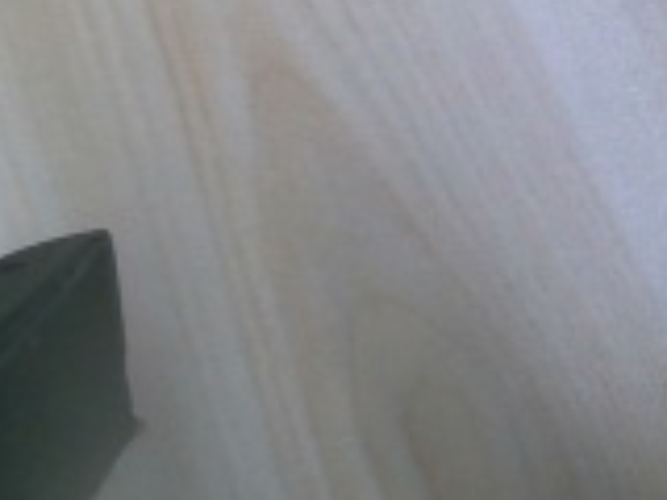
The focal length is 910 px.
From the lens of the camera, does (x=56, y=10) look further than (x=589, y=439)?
Yes

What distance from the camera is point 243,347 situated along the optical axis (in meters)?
0.132

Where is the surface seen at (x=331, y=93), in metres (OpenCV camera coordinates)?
(0.000, -0.023, 0.133)

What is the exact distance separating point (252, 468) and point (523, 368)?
4.0 centimetres

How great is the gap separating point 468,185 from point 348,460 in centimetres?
4.2

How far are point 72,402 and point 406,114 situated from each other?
66 millimetres

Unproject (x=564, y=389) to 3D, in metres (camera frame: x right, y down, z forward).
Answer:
(0.032, 0.019, 0.123)

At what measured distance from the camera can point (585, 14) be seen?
0.127 meters

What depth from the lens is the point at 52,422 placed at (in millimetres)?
81

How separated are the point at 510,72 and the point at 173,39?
51mm

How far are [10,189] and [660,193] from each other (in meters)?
0.095

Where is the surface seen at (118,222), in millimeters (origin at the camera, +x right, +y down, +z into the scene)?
(-31, -4, 137)

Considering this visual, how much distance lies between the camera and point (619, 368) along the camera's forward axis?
0.122m

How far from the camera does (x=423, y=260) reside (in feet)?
0.421

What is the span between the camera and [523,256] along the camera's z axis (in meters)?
0.126

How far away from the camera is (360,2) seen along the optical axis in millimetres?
134

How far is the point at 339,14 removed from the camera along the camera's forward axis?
134 millimetres

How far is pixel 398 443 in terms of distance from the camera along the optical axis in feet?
0.415
